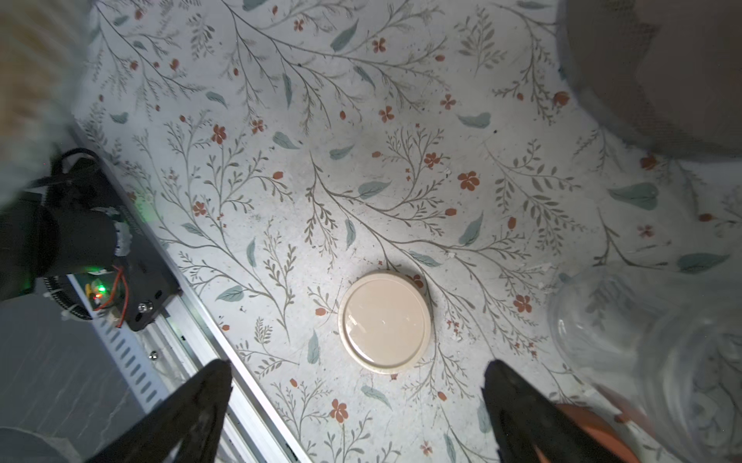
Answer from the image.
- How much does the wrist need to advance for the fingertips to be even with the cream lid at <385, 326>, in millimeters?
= 100
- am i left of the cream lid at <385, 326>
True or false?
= True
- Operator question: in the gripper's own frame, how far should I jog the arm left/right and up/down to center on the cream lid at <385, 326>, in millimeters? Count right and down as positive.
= 20, 81
